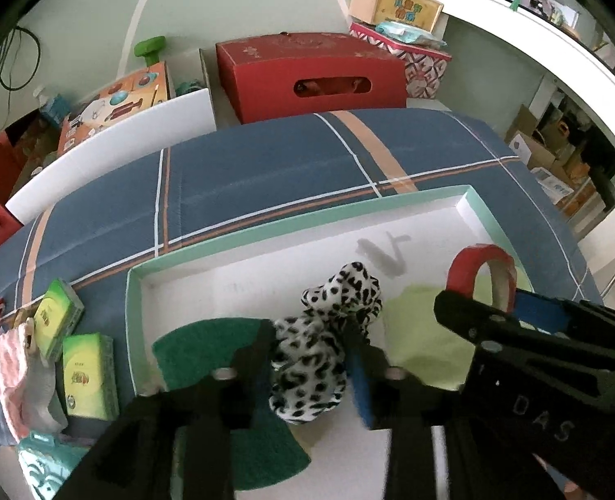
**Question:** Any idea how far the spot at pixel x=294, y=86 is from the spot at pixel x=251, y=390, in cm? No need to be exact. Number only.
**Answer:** 42

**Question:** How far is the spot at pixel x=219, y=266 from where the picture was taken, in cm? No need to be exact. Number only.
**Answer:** 18

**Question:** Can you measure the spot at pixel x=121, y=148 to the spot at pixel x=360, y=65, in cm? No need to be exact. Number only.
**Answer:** 41

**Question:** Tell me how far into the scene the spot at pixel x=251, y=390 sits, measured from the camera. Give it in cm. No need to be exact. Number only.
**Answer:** 7

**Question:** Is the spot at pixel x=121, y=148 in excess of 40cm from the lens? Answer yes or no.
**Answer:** No.

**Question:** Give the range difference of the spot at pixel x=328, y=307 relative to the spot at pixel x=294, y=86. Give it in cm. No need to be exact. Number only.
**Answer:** -23

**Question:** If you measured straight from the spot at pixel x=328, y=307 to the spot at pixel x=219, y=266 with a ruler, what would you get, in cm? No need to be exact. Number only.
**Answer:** 9

